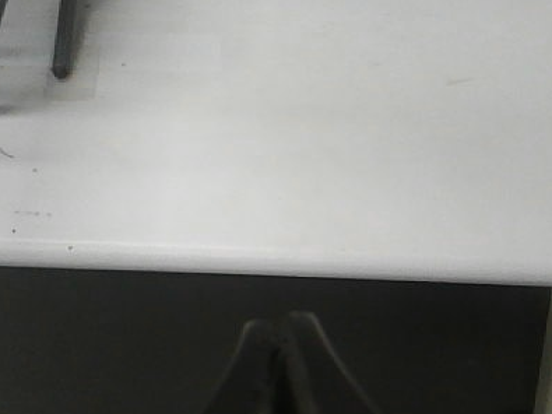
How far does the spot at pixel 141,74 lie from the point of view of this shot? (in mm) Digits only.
419
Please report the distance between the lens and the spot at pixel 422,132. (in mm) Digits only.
410
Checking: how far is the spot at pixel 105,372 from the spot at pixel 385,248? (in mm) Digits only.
834
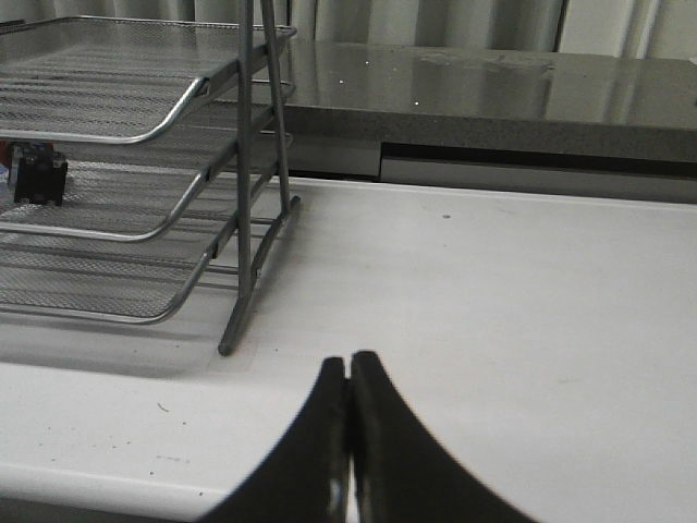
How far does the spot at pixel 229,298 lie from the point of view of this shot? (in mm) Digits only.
452
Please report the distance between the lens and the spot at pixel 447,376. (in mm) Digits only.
377
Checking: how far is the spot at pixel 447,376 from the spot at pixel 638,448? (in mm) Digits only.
121
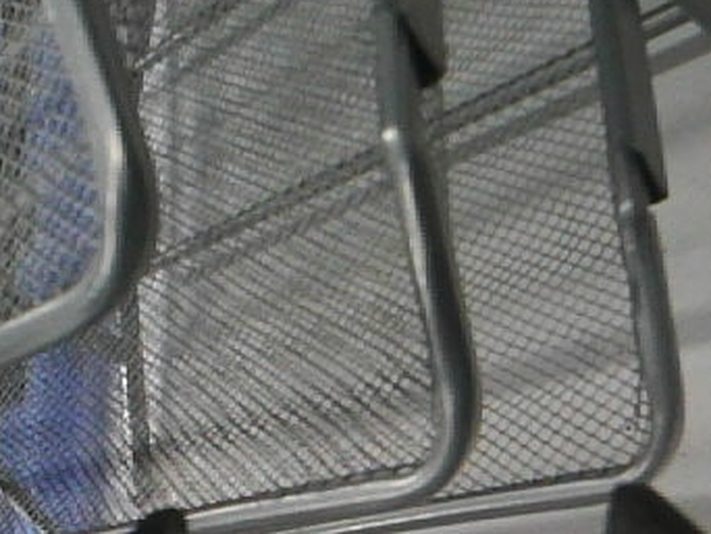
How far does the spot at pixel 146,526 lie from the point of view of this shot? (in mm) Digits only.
106
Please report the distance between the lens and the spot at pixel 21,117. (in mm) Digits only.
163
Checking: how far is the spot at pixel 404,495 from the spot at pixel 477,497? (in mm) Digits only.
67
